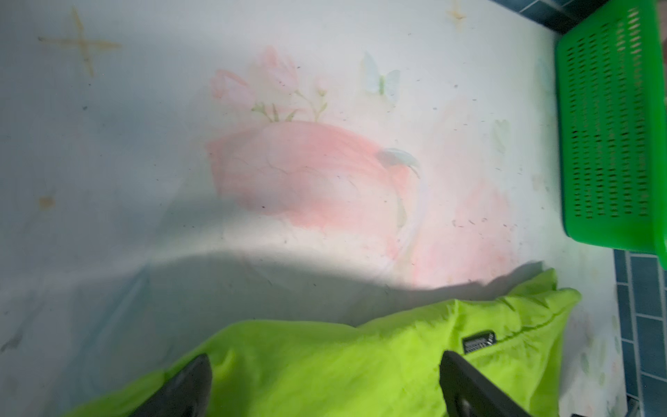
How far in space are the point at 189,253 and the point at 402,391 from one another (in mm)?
176

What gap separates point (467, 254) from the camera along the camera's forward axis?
267 mm

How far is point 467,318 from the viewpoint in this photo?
0.219 metres

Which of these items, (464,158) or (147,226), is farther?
(464,158)

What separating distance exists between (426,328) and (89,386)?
20.7 centimetres

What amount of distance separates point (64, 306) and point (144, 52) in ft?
0.421

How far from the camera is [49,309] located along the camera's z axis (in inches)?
4.29

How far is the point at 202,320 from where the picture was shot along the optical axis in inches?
5.45

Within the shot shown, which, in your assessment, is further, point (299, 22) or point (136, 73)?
point (299, 22)

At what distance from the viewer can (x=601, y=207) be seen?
337 millimetres

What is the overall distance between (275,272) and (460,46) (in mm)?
313

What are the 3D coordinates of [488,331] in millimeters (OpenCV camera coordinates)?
(162, 97, 231)

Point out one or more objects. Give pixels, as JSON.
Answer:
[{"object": "bright green perforated basket", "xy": [609, 126]}]

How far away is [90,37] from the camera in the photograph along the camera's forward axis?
0.119 m

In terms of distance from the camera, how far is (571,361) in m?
0.412

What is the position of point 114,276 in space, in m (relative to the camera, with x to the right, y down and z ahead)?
(-0.108, 0.024, 0.120)

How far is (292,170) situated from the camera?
0.167 m

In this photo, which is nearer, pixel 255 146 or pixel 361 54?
pixel 255 146
